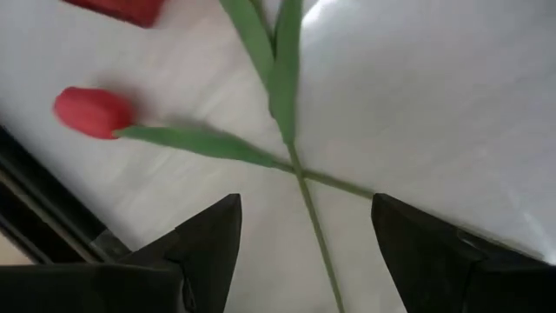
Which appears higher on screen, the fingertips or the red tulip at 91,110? the red tulip at 91,110
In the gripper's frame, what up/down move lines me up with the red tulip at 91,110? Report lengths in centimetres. up by 2.4
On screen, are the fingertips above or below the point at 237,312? above
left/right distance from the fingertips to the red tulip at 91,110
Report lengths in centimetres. left by 12.8
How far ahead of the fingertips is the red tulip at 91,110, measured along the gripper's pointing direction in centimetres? 7.7
